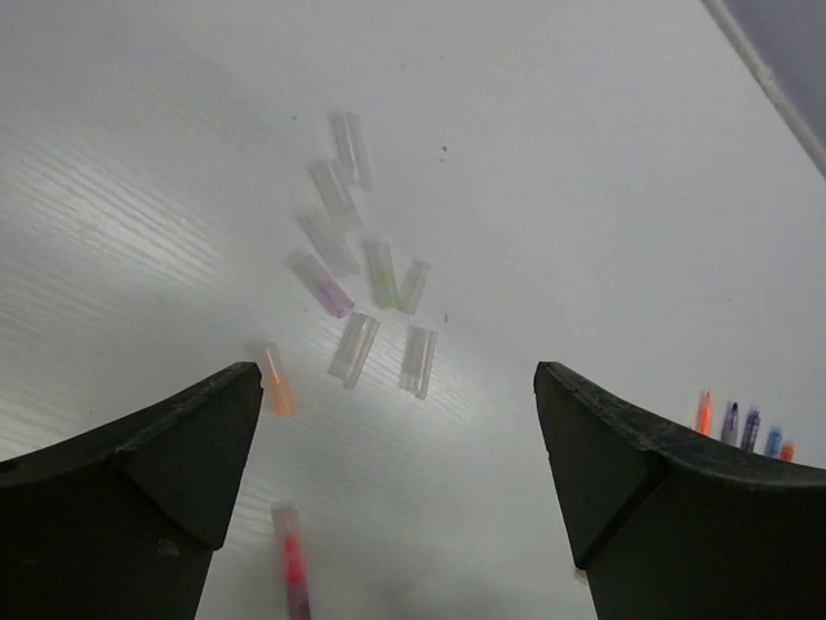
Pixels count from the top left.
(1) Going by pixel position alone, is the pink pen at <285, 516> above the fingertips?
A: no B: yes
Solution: A
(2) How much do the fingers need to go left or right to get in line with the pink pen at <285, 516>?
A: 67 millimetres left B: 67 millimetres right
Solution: A
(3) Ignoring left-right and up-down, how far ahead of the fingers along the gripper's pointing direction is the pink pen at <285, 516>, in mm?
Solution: 9 millimetres
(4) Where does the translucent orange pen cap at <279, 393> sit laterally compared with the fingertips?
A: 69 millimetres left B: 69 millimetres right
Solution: A
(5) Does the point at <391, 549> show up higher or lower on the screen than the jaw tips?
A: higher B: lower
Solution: B
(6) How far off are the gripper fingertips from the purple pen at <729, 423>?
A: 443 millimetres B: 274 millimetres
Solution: A
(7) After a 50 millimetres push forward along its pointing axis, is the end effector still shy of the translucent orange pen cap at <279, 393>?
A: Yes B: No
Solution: A
